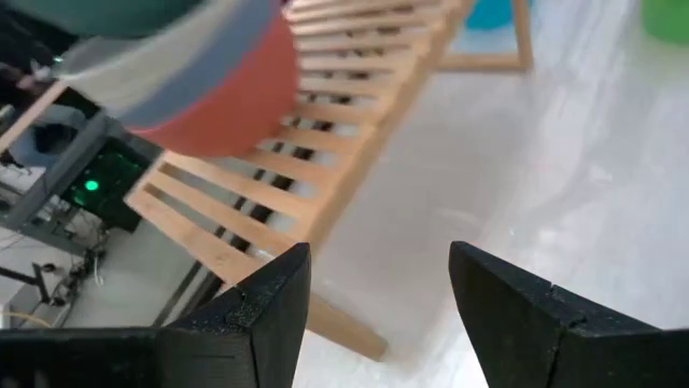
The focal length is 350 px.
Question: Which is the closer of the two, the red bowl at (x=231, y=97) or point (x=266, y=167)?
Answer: red bowl at (x=231, y=97)

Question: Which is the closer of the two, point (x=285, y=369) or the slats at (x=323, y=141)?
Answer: point (x=285, y=369)

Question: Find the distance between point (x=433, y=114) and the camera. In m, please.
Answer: 0.483

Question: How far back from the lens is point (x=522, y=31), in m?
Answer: 0.423

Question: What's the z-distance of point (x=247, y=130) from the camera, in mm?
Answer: 257

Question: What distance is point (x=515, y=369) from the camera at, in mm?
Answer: 72

